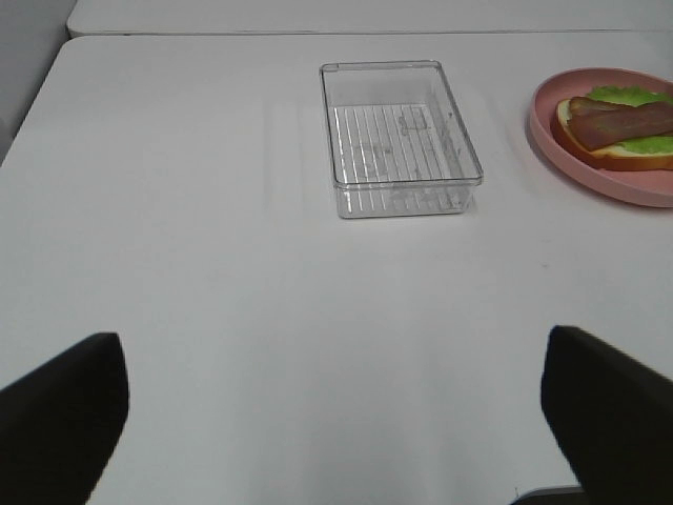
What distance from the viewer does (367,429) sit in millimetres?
355

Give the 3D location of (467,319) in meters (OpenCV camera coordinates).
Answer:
(0.107, 0.072, 0.416)

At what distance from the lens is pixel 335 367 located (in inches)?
15.16

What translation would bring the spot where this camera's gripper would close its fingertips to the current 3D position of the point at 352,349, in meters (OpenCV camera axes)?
(0.014, 0.060, 0.275)

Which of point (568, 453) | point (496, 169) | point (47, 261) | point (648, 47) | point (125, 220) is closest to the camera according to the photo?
point (568, 453)

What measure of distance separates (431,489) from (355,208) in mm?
245

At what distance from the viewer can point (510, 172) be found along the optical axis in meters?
0.532

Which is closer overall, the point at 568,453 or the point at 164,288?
the point at 568,453

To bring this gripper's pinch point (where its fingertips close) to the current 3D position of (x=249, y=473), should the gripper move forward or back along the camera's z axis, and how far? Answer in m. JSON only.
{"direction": "forward", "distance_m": 0.214}

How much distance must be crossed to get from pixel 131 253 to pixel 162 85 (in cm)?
25.1

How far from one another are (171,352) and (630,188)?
0.427 metres

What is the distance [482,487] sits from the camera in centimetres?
33.3

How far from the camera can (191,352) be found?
15.39 inches

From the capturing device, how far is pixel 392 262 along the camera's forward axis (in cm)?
45.2

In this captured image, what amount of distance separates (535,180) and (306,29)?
374mm

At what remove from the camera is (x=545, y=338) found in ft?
1.332

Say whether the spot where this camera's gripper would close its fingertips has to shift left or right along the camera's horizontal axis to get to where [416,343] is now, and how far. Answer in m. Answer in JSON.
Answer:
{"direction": "right", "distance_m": 0.064}

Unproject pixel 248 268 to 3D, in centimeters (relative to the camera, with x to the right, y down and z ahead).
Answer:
(-7.3, 3.4, 44.4)

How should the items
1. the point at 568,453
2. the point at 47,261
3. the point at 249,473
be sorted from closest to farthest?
the point at 568,453 < the point at 249,473 < the point at 47,261

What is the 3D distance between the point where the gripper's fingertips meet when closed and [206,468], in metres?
0.261

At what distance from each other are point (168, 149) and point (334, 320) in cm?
26.5

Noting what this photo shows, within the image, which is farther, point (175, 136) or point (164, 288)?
point (175, 136)

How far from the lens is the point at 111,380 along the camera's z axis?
11.2cm

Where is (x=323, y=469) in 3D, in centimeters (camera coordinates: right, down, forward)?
(-0.7, 15.5, 33.7)

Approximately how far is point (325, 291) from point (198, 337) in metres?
0.106

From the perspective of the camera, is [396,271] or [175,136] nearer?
[396,271]

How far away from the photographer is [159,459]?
13.39 inches
